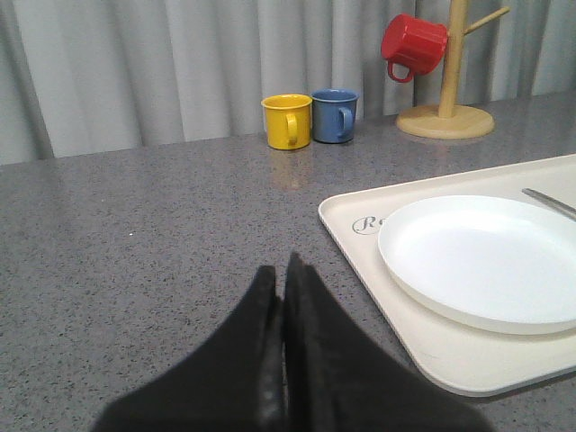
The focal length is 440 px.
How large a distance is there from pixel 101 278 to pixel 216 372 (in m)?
0.372

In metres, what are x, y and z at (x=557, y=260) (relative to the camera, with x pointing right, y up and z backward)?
(0.229, -0.055, -0.380)

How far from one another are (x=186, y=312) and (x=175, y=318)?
1.0cm

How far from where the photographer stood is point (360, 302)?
353mm

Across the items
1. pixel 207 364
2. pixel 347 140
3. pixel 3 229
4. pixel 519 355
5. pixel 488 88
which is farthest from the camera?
pixel 488 88

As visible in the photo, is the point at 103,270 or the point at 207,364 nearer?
the point at 207,364

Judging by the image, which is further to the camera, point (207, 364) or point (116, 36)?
point (116, 36)

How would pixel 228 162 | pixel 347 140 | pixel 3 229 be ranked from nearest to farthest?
1. pixel 3 229
2. pixel 228 162
3. pixel 347 140

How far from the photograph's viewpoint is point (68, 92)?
653mm

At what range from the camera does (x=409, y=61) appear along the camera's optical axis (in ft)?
2.123

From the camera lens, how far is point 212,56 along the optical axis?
677 millimetres

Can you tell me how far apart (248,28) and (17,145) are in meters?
0.393

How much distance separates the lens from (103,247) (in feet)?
1.472

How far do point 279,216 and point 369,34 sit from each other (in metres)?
0.409

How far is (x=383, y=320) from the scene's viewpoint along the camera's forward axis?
33.4 centimetres

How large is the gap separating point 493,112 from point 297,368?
0.789 metres

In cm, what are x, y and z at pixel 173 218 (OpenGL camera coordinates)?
(-13.0, -2.5, -49.7)

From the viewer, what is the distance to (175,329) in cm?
33.8

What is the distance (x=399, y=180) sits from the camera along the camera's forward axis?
1.810 feet

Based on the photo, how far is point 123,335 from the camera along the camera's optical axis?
1.103 feet

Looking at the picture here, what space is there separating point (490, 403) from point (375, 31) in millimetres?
615

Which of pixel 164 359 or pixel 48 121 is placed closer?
pixel 164 359

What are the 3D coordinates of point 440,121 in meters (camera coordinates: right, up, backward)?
(0.243, 0.120, -0.711)
